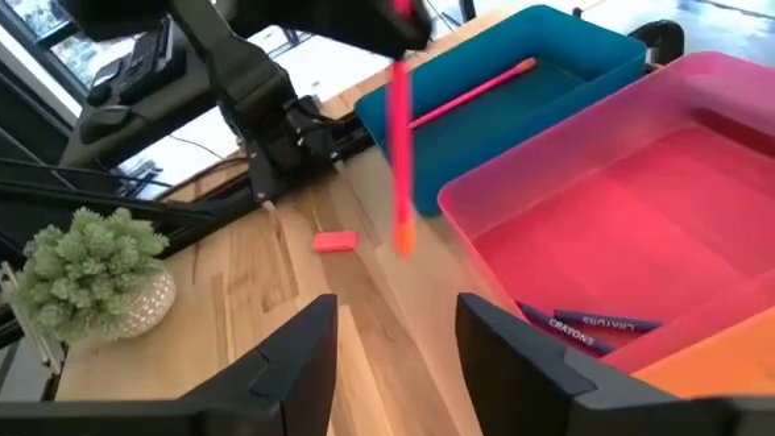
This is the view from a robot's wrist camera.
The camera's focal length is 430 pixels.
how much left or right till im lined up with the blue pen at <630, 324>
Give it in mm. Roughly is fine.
right 177
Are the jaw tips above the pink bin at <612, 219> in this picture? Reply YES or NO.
NO.
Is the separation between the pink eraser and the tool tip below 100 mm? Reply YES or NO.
NO.
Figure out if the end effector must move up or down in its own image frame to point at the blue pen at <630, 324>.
down
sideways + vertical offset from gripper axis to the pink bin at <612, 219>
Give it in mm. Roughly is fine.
right 201 / down 55
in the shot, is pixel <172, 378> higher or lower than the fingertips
Lower.
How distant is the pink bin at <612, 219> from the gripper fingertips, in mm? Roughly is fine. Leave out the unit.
322
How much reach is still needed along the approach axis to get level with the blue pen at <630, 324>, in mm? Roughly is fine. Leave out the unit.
159
